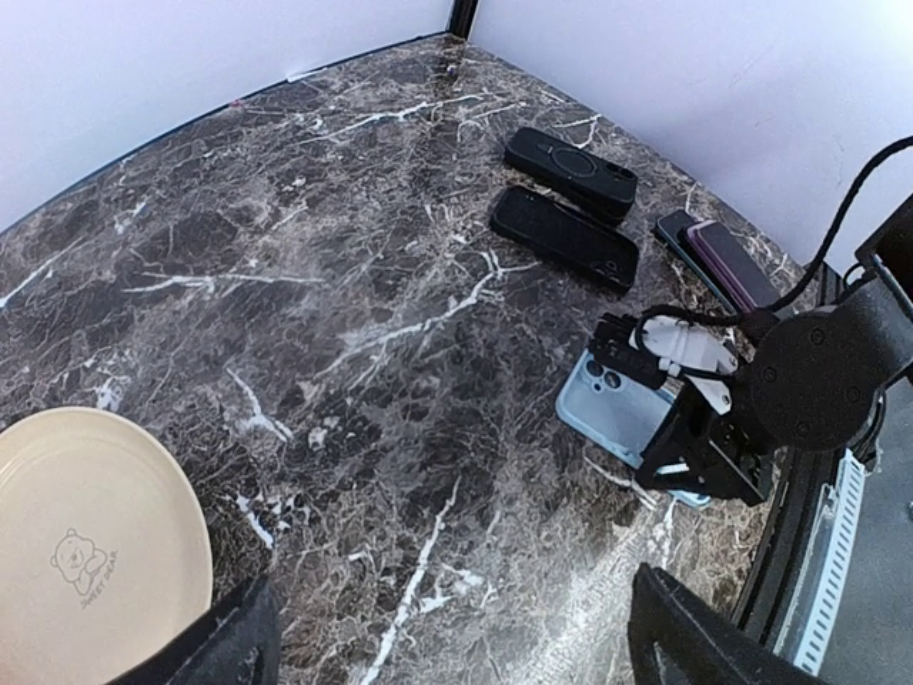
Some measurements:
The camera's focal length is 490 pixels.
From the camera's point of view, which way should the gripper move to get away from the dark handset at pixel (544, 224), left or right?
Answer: Left.
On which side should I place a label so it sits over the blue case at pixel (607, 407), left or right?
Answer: Right.
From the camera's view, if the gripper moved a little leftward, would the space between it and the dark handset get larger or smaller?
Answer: Larger.
